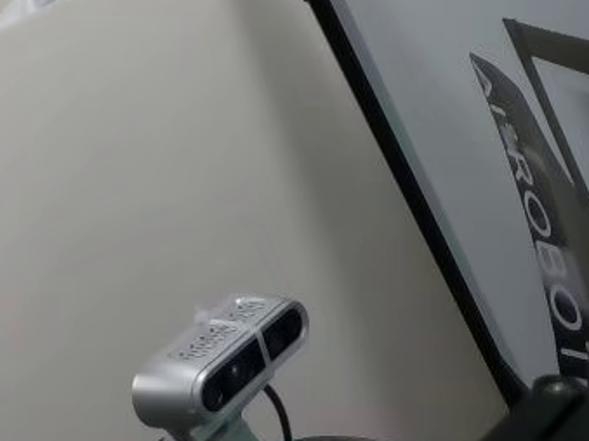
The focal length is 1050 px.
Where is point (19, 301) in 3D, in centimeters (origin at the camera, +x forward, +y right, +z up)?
(114.5, -28.7, -8.4)

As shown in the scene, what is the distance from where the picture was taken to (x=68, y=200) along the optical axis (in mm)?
1134

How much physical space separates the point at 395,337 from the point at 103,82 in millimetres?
420

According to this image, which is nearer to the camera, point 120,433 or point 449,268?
point 449,268

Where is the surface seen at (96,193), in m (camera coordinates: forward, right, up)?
(1.134, -0.208, 0.029)

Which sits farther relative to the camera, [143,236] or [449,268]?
[143,236]

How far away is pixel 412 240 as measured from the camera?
115.5 centimetres

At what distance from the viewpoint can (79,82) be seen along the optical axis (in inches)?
44.04

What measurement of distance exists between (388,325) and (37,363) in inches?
14.83

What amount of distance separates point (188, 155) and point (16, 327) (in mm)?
255

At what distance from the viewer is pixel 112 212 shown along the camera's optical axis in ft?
3.732

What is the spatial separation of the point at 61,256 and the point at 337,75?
349 mm

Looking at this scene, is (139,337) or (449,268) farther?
(139,337)

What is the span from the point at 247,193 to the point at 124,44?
203 millimetres

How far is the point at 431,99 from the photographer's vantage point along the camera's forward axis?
710 mm

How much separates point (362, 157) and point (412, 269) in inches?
5.45

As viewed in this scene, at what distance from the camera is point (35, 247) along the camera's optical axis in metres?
1.138

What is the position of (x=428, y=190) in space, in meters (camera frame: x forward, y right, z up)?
(0.944, 0.121, 0.027)

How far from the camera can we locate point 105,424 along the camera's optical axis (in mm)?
1166

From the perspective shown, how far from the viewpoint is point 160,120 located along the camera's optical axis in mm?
1126

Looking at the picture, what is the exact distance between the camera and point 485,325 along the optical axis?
40.80 inches
